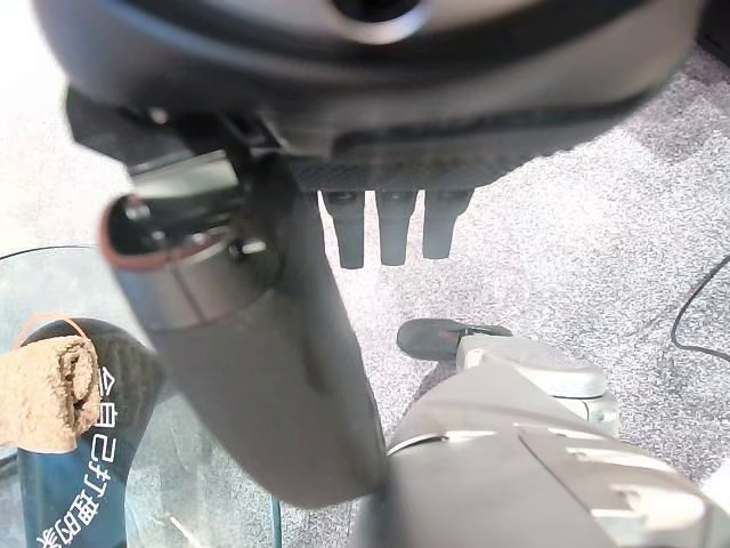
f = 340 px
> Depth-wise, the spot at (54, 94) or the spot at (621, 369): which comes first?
spot at (621, 369)
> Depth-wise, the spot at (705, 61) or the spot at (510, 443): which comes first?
spot at (510, 443)
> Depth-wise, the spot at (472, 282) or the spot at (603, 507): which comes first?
spot at (603, 507)
